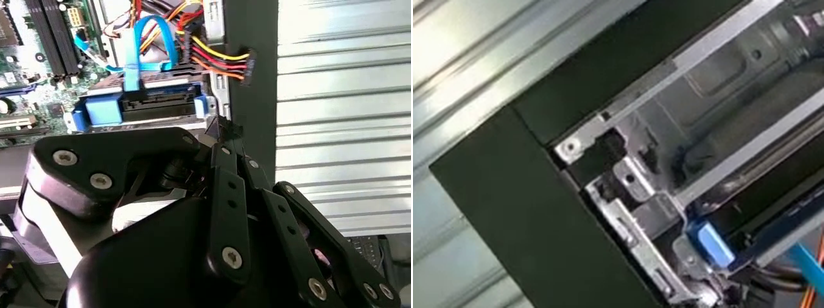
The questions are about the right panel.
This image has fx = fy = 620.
> Nearer to camera: pixel (610, 115), or pixel (754, 97)?
Pixel (610, 115)
> Nearer to camera: pixel (465, 238), or pixel (479, 151)?
Pixel (479, 151)
> From where this photo was taken, how far away is pixel (631, 25)?
202 mm
> Along the viewing direction, how far away is pixel (585, 278)?
217 mm
> Quick one: depth of pixel (654, 67)?
209 mm
> What's the straight distance from pixel (631, 25) over to pixel (754, 97)?
186 mm
